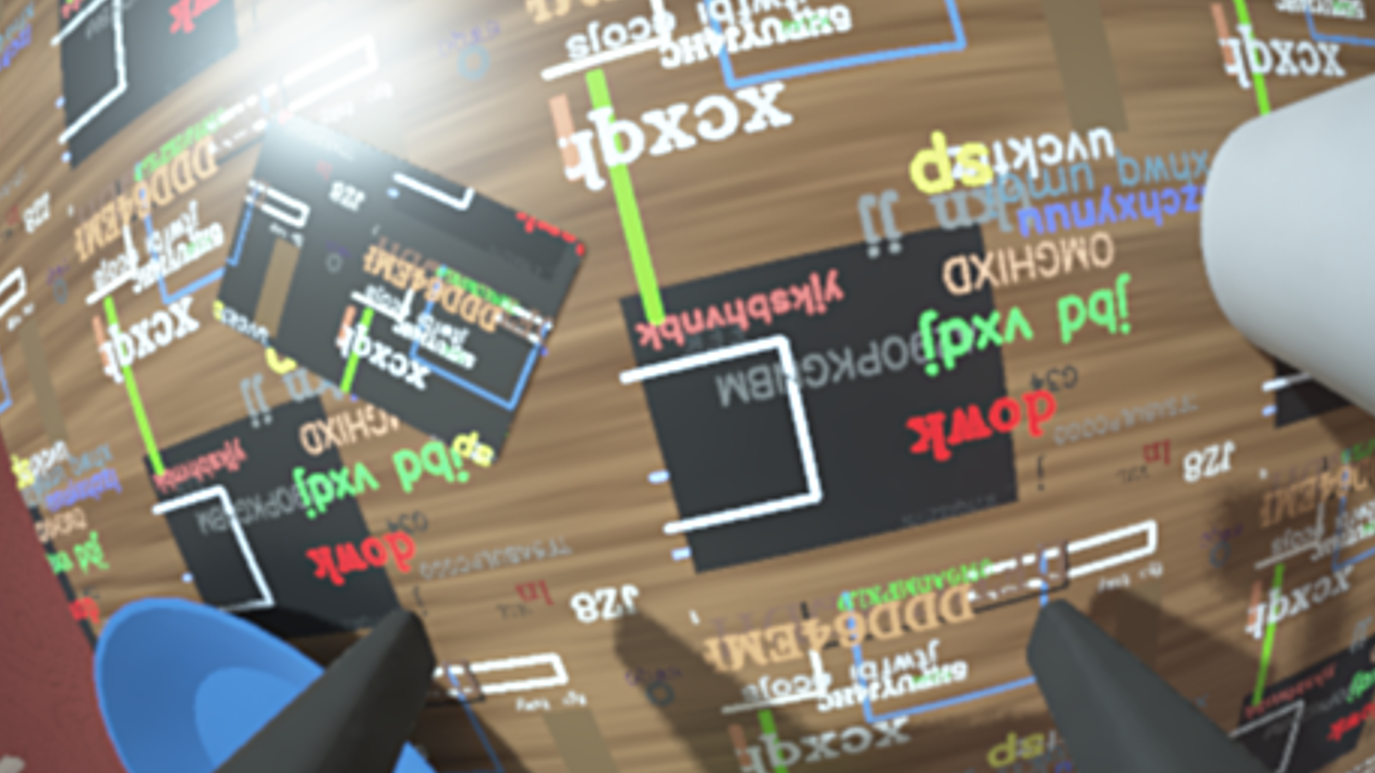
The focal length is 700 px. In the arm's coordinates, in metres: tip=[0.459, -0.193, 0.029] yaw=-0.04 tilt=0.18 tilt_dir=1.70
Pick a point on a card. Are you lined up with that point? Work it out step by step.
Card: pixel (395, 284)
Where the gripper would land: (735, 547)
Offset right in the image ≈ -0.073 m
Offset up in the image ≈ 0.061 m
Image right, in the arm's axes = (cos(yaw), sin(yaw)) = (cos(-0.04), sin(-0.04)) = (0.999, -0.040)
Image up, in the arm's axes = (-sin(yaw), cos(yaw)) = (0.040, 0.999)
Move = offset right × image right + offset up × image up = -0.073 × (0.999, -0.040) + 0.061 × (0.040, 0.999) = (-0.070, 0.064) m
Target = tip + move = (0.459, -0.193) + (-0.070, 0.064) = (0.389, -0.129) m
Distance to move = √((-0.070)² + 0.064²) = 0.095 m
Lined up (within 0.02 m)? 0.095 ≥ 0.02, so no
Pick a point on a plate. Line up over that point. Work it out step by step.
Plate: pixel (218, 699)
Where the gripper would land: (735, 547)
Offset right in the image ≈ -0.168 m
Offset up in the image ≈ -0.060 m
Image right, in the arm's axes = (cos(yaw), sin(yaw)) = (cos(-0.04), sin(-0.04)) = (0.999, -0.040)
Image up, in the arm's axes = (-sin(yaw), cos(yaw)) = (0.040, 0.999)
Move = offset right × image right + offset up × image up = -0.168 × (0.999, -0.040) + (-0.060) × (0.040, 0.999) = (-0.170, -0.053) m
Target = tip + move = (0.459, -0.193) + (-0.170, -0.053) = (0.289, -0.246) m
Distance to move = √((-0.170)² + (-0.053)²) = 0.178 m
Lined up to begin with (within 0.02 m)? 0.178 ≥ 0.02, so no
